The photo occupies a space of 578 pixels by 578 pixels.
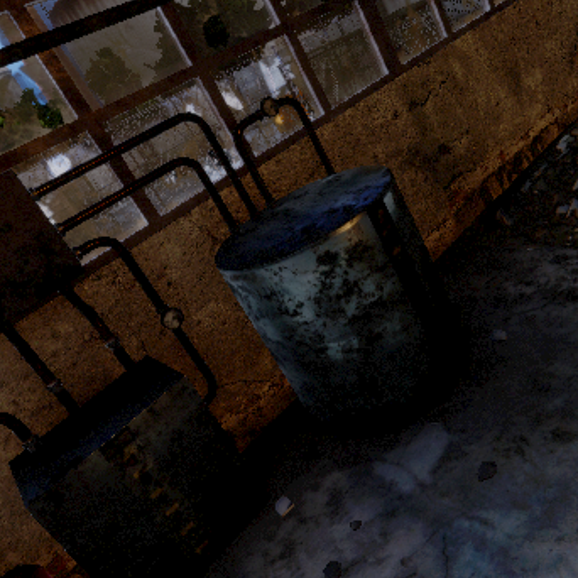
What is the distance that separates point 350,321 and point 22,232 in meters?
2.84

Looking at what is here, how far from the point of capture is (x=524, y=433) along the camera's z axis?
456 centimetres

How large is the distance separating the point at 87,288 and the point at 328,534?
314 cm

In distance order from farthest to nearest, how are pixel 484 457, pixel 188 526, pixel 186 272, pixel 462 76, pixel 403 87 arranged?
1. pixel 462 76
2. pixel 403 87
3. pixel 186 272
4. pixel 188 526
5. pixel 484 457

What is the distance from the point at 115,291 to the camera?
5589 millimetres

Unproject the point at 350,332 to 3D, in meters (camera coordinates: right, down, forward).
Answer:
(0.58, 0.37, 4.93)

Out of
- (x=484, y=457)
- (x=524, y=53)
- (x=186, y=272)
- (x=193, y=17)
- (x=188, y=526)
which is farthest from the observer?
(x=193, y=17)

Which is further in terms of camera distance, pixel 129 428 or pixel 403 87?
pixel 403 87

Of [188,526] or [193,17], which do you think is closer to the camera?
[188,526]

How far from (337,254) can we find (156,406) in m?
1.98

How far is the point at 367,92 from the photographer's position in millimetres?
7041

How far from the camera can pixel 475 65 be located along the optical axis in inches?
318

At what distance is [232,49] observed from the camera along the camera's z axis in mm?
5988

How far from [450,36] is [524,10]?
2118mm

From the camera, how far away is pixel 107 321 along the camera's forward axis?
18.3 feet

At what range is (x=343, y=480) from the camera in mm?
5265

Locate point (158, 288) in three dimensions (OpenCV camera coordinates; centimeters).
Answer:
(-130, -5, 580)

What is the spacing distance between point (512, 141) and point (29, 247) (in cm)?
750

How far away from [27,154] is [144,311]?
5.95ft

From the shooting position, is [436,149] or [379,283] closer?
[379,283]

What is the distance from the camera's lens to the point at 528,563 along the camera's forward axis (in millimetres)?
3714

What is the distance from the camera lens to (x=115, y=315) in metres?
5.61

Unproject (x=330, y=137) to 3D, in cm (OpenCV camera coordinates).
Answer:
(55, -196, 674)
